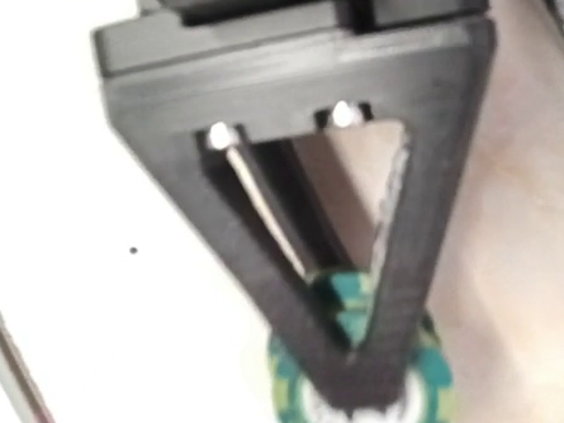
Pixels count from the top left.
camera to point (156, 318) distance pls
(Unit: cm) ~18.4 cm
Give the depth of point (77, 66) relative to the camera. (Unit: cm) ~19.1 cm
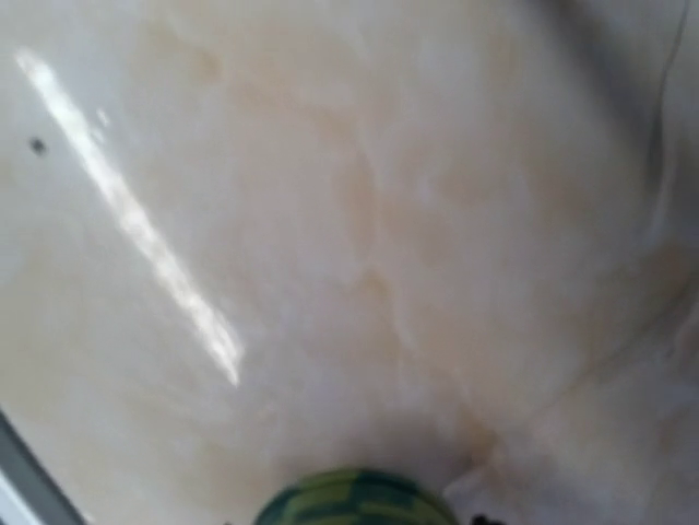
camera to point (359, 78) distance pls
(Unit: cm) ~10.8 cm
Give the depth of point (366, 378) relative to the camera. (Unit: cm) ~11.5 cm
